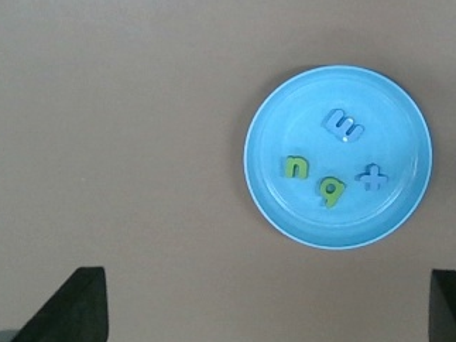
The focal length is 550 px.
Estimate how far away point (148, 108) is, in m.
0.59
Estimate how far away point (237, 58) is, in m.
0.59
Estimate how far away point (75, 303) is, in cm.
13.0
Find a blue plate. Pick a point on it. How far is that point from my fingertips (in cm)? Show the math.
Where the fingertips would meet: pixel (268, 300), depth: about 16.4 cm
Blue plate: pixel (340, 144), depth: about 59.8 cm
Forward = object depth - fingertip depth = 59.8 - 16.4 = 43.4 cm
Right of the fingertips: about 5.2 cm
Down from the fingertips: about -0.6 cm
Total distance = sqrt(forward^2 + right^2 + down^2) = sqrt(43.4^2 + 5.2^2 + (-0.6)^2) = 43.7 cm
